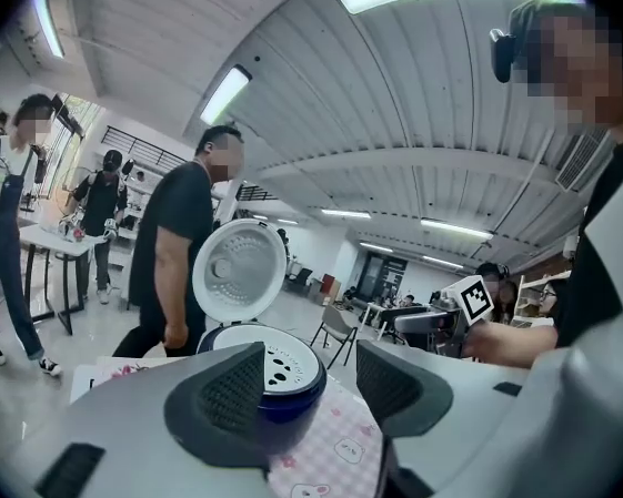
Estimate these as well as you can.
point (304, 180) or the cooker @ (274, 379) farther away:
Point (304, 180)
point (364, 185) range from camera:
278 centimeters
sensor-to-point (317, 182) distance:
319 centimeters
estimated 3D distance, point (313, 325) to the cooker @ (274, 379):
289 centimeters
farther object (point (313, 325) | point (221, 286)):
Point (313, 325)
